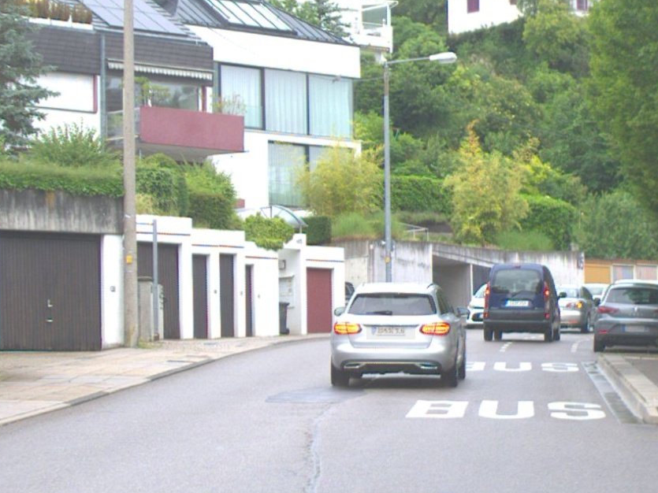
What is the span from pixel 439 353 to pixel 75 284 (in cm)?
1778

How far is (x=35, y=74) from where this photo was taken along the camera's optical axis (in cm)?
7720

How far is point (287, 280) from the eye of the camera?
75258mm

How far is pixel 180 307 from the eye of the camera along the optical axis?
195 feet

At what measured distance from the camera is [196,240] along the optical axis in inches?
2509

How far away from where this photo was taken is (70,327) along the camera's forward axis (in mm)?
53158

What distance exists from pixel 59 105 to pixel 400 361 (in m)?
41.9

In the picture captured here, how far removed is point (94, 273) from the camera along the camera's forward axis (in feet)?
176

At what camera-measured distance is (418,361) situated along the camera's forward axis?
36.6 metres

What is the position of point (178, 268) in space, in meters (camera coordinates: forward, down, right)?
(59.40, 0.50, -3.31)

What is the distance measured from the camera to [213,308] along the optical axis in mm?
63940

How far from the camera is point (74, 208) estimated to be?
53144 mm

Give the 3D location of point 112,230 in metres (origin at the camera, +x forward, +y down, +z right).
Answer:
(53.63, -0.32, -4.31)

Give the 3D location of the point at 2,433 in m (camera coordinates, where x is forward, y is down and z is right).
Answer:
(26.98, 1.86, -3.26)
